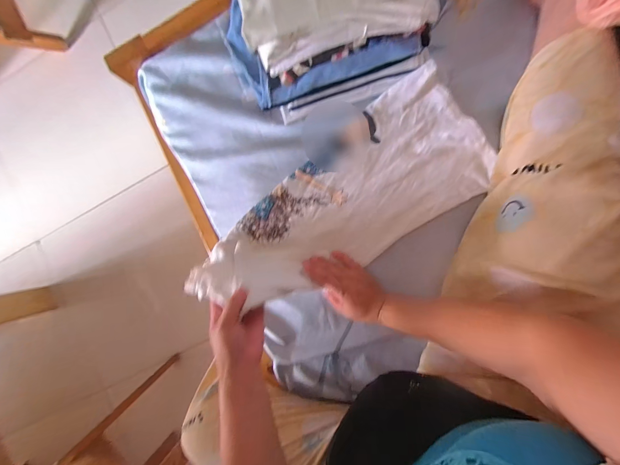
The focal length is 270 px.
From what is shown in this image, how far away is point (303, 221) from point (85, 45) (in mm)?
1307

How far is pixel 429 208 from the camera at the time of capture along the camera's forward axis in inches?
19.10

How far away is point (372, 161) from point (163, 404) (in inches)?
42.02

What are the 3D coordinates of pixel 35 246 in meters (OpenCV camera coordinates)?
(-1.126, 0.058, 1.125)

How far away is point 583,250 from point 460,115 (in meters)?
0.273

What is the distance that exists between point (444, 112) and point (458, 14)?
16.7 centimetres

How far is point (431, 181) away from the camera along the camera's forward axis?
1.590ft

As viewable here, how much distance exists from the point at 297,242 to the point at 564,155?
0.406 meters

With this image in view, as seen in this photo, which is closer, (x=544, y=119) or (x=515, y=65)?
(x=544, y=119)

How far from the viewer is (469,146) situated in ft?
1.555

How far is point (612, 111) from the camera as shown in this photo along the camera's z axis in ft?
1.170

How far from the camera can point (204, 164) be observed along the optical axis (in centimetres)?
54.5

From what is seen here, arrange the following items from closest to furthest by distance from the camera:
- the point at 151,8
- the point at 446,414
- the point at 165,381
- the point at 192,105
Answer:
the point at 446,414 → the point at 192,105 → the point at 165,381 → the point at 151,8

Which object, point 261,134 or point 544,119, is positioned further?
point 261,134

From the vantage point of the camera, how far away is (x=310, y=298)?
0.520 metres

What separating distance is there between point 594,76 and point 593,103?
0.042 m

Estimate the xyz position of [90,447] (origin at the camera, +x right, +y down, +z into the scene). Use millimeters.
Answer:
(-495, 486, 620)

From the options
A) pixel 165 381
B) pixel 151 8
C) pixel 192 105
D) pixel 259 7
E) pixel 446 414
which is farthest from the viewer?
pixel 151 8

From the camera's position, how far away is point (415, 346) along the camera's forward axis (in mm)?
498

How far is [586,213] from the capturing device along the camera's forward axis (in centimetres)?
32.5

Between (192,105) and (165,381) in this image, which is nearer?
(192,105)

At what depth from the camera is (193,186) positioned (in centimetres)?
55.6

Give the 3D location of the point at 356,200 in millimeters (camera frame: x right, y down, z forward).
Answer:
(85, -58, 499)
